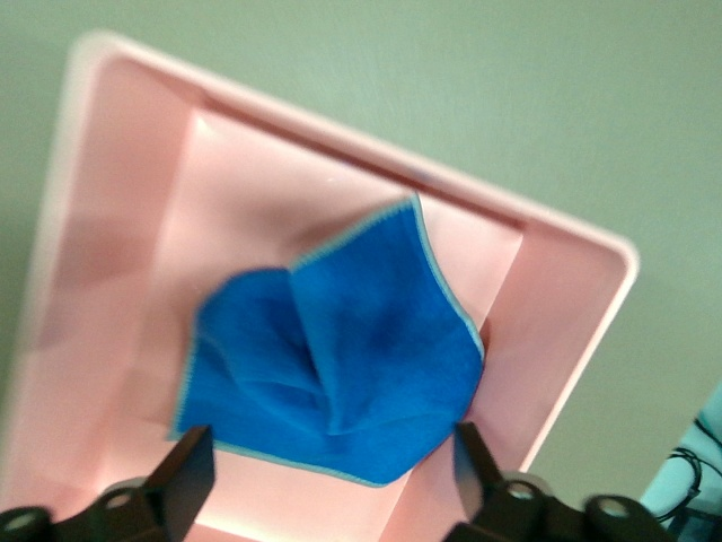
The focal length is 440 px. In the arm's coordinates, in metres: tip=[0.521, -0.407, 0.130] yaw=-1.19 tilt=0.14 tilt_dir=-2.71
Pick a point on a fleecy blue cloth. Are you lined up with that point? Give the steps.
Fleecy blue cloth: at (334, 364)
Where the gripper would land: (342, 324)
Offset right in the picture ≈ -0.007 m
Offset up in the picture ≈ -0.024 m
Picture right, in the arm's axes = (cos(yaw), sin(yaw)) = (cos(-1.19), sin(-1.19)) = (0.372, -0.928)
Picture up, in the arm's axes = (-sin(yaw), cos(yaw)) = (0.928, 0.372)
Move = offset right × picture right + offset up × picture up = -0.007 × (0.372, -0.928) + (-0.024) × (0.928, 0.372) = (-0.025, -0.002) m
Goal = tip + move = (0.521, -0.407) + (-0.025, -0.002) = (0.496, -0.409) m
Distance to move = √((-0.025)² + (-0.002)²) = 0.025 m
Lined up (within 0.02 m)? 0.025 ≥ 0.02, so no
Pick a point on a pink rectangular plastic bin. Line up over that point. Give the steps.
Pink rectangular plastic bin: at (192, 180)
Where the gripper would land: (342, 324)
Offset right in the picture ≈ -0.092 m
Offset up in the picture ≈ 0.087 m
Picture right, in the arm's axes = (cos(yaw), sin(yaw)) = (cos(-1.19), sin(-1.19)) = (0.372, -0.928)
Picture up, in the arm's axes = (-sin(yaw), cos(yaw)) = (0.928, 0.372)
Move = offset right × picture right + offset up × picture up = -0.092 × (0.372, -0.928) + 0.087 × (0.928, 0.372) = (0.047, 0.118) m
Goal = tip + move = (0.521, -0.407) + (0.047, 0.118) = (0.568, -0.289) m
Distance to move = √(0.047² + 0.118²) = 0.127 m
Lined up before the move (within 0.02 m)? 0.127 ≥ 0.02, so no
